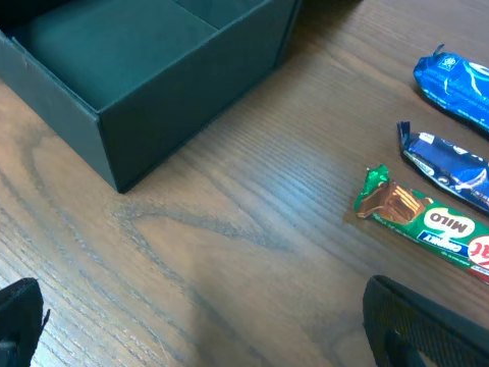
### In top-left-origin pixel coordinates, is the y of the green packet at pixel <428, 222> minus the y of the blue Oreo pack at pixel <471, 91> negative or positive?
positive

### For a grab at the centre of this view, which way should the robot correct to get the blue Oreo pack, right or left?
right

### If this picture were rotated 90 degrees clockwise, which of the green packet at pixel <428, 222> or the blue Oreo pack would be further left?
the green packet

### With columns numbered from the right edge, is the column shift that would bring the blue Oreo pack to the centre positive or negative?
positive

